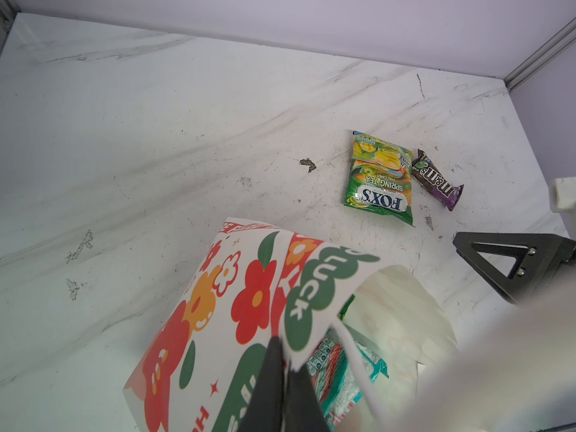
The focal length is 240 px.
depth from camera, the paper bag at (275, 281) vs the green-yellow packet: closer
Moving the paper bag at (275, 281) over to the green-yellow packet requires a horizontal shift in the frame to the right.
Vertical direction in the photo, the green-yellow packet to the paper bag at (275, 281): down.
